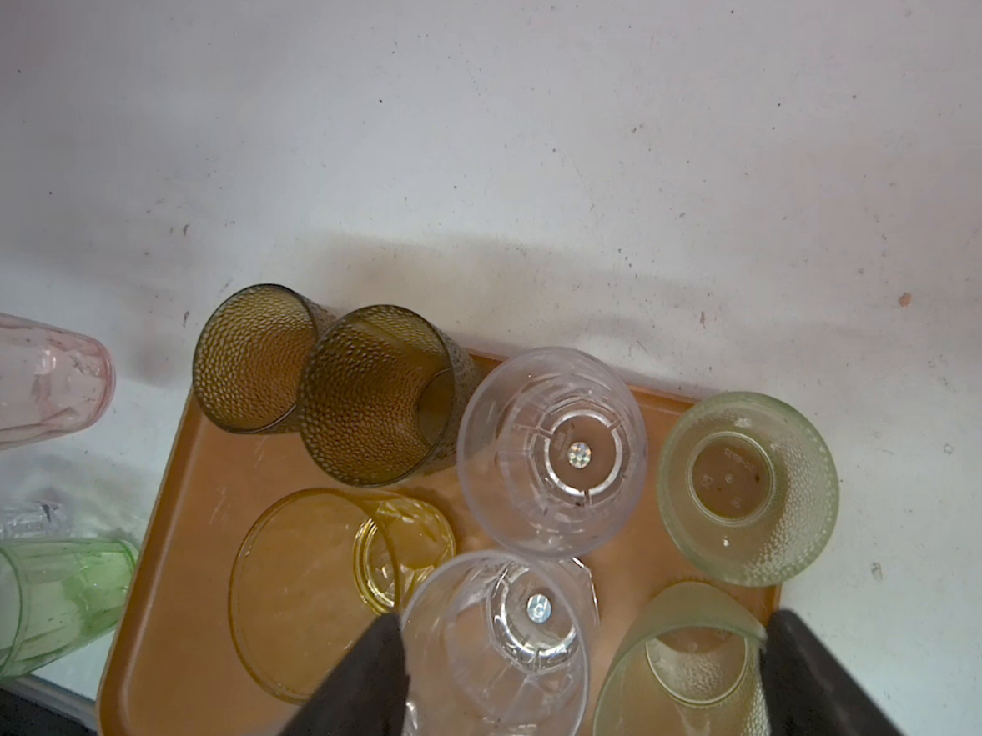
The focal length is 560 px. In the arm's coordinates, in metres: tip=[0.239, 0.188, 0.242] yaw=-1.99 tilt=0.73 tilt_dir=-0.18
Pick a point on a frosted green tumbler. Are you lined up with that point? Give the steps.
Frosted green tumbler: at (15, 602)
Spot straight below the gripper: (652, 522)
Gap right in the image ≈ -0.339 m
Gap up in the image ≈ -0.037 m
Image right, in the arm's axes = (cos(yaw), sin(yaw)) = (cos(-1.99), sin(-1.99)) = (-0.407, -0.913)
Image up, in the arm's axes = (-sin(yaw), cos(yaw)) = (0.913, -0.407)
Move = gap right × image right + gap up × image up = -0.339 × (-0.407, -0.913) + (-0.037) × (0.913, -0.407) = (0.104, 0.325) m
Target = tip + move = (0.239, 0.188) + (0.104, 0.325) = (0.343, 0.513) m
Distance to move = √(0.104² + 0.325²) = 0.341 m
Lined up (within 0.02 m)? 0.341 ≥ 0.02, so no
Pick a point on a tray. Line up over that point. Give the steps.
Tray: at (182, 698)
Spot straight below the gripper: (652, 522)
Gap right in the image ≈ -0.290 m
Gap up in the image ≈ -0.100 m
Image right, in the arm's axes = (cos(yaw), sin(yaw)) = (cos(-1.99), sin(-1.99)) = (-0.407, -0.913)
Image up, in the arm's axes = (-sin(yaw), cos(yaw)) = (0.913, -0.407)
Move = gap right × image right + gap up × image up = -0.290 × (-0.407, -0.913) + (-0.100) × (0.913, -0.407) = (0.027, 0.305) m
Target = tip + move = (0.239, 0.188) + (0.027, 0.305) = (0.266, 0.493) m
Distance to move = √(0.027² + 0.305²) = 0.306 m
Lined up to begin with (within 0.02 m)? 0.306 ≥ 0.02, so no
